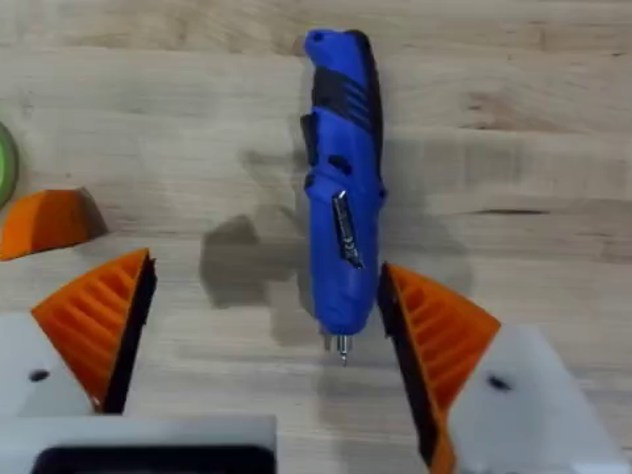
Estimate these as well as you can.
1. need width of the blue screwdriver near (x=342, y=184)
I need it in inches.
2.1 in or so.
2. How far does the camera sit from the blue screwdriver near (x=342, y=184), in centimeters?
Close to 31.6 cm.
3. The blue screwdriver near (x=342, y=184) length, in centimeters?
Best guess, 20.2 cm.
